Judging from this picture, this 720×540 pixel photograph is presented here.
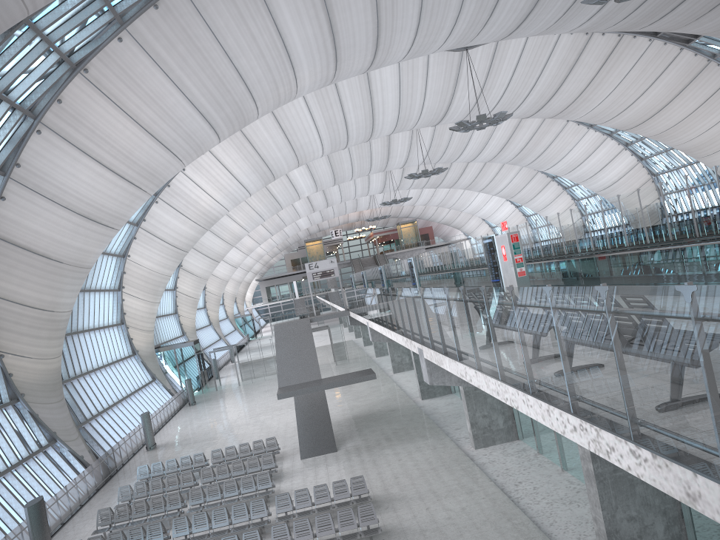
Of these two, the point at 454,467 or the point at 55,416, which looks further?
the point at 55,416

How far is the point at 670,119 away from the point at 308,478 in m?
40.7

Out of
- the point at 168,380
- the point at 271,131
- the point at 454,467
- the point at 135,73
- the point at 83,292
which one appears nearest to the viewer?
the point at 454,467

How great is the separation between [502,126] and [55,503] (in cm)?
5109

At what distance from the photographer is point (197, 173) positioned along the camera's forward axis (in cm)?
4186

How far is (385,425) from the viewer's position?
27938mm

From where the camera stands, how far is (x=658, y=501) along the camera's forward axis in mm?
12414

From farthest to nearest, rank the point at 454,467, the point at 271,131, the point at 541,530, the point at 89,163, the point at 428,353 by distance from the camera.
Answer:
the point at 271,131, the point at 89,163, the point at 454,467, the point at 541,530, the point at 428,353

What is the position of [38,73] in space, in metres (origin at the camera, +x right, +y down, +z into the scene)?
(-10.17, -6.21, 20.82)

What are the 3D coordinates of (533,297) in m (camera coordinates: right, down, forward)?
(1.50, 0.24, 5.66)

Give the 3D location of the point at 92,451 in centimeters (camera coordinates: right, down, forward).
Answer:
(-1202, 816, 2963)

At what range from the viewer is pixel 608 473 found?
12.3m

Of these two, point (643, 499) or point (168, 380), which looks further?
point (168, 380)

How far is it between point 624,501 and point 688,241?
5.35m

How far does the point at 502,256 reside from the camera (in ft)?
57.3

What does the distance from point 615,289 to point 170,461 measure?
79.9ft

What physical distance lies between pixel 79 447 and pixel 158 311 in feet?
91.3

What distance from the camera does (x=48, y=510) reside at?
2222 cm

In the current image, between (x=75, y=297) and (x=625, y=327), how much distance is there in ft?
95.7

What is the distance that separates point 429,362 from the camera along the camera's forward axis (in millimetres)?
12101

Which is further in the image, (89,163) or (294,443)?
(294,443)

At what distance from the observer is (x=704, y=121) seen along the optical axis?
48.1 meters

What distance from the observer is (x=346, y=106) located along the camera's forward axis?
4307cm
